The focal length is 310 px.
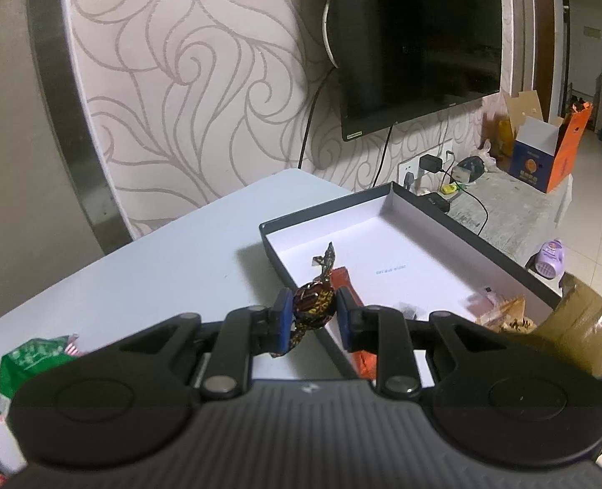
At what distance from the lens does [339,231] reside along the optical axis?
0.350 meters

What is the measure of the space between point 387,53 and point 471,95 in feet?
1.594

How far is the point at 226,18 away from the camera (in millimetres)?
415

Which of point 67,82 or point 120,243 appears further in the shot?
point 120,243

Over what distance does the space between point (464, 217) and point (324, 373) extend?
0.900 metres

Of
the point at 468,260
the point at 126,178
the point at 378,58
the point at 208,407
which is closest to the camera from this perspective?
the point at 208,407

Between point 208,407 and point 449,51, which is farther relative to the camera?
point 449,51

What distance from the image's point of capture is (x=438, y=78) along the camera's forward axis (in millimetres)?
691

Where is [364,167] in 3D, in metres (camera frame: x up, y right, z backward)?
(0.204, 0.169, -0.791)

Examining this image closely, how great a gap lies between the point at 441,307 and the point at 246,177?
0.462 meters

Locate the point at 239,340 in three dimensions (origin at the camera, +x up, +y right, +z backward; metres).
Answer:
(-0.028, -0.018, -0.087)

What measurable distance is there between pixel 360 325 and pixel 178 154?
0.488 m

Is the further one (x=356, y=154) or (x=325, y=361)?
(x=356, y=154)

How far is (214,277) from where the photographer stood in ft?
1.046

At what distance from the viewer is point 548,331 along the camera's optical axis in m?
0.085

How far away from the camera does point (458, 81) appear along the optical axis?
2.485ft

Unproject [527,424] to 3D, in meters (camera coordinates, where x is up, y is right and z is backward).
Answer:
(-0.033, 0.039, -0.036)

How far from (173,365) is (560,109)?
13.720 feet

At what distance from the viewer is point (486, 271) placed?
0.825 ft

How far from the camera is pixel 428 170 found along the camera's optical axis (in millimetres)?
909

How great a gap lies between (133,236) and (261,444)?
0.515 metres

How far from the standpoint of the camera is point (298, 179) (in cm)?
47.4

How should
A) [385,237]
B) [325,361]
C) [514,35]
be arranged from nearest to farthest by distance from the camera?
[325,361] < [385,237] < [514,35]
